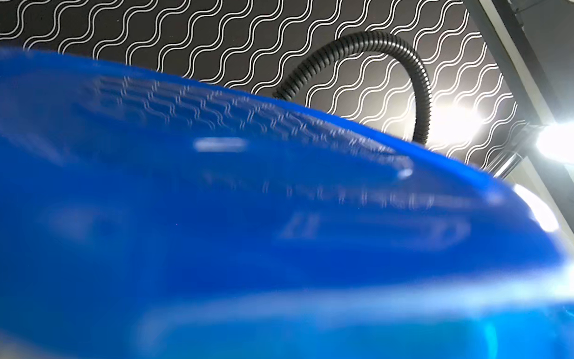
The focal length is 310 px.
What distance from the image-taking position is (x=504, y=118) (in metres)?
0.68

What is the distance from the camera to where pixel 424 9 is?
57.8 centimetres

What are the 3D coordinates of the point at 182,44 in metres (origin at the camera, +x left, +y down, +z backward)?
(0.169, -0.204, -0.508)

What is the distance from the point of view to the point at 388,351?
23.2 cm

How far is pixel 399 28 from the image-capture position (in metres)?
0.58

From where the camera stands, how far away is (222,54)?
52.3cm

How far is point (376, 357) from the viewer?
0.23 meters

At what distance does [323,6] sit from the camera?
53.9cm

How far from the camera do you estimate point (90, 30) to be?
1.563 feet

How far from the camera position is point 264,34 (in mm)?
530
